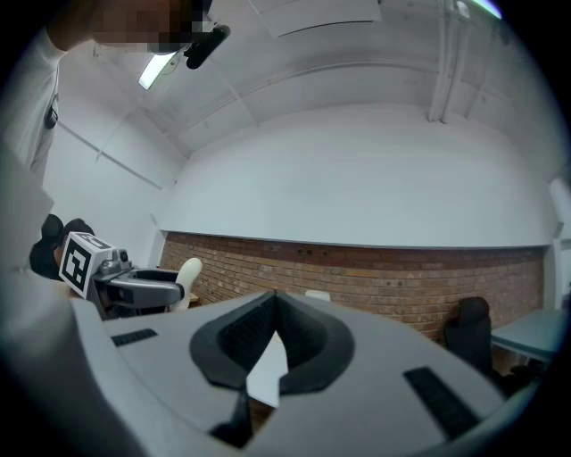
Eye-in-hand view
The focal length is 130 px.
What's the range from the camera to the point at (239, 254)?
Estimated at 46.9 inches.
How far into the scene is the point at (289, 120), counting from the camera?
About 55.3 inches from the camera.
Does the point at (378, 211) lie farther from the camera than the point at (217, 293)? Write 1 for yes and 0 for no.
0
Is the gap between the camera and the point at (338, 273) smaller than 76 inches? Write 1 for yes and 0 for no.
1
is the point at (360, 235) behind the point at (244, 219) depth-wise
Write 1 for yes and 0 for no.
0
How far would I have to move to get from the point at (217, 293) to the point at (360, 235) in a straight line?
Around 51.5 inches, point to point.
